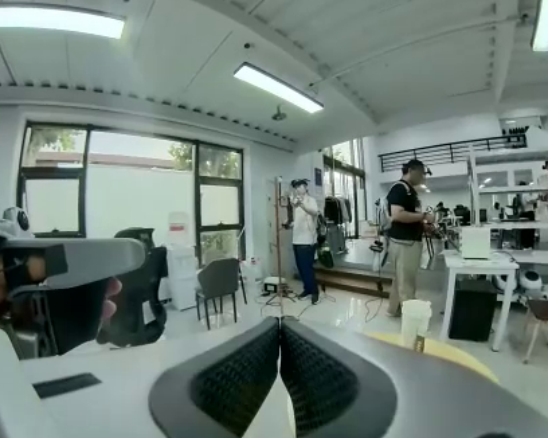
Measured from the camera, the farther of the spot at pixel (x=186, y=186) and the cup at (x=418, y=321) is the spot at pixel (x=186, y=186).
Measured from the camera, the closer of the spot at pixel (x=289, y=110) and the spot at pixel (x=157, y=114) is the spot at pixel (x=157, y=114).
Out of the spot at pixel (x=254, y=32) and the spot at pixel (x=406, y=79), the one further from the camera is the spot at pixel (x=406, y=79).
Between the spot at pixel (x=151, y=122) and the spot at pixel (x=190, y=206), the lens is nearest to the spot at pixel (x=151, y=122).
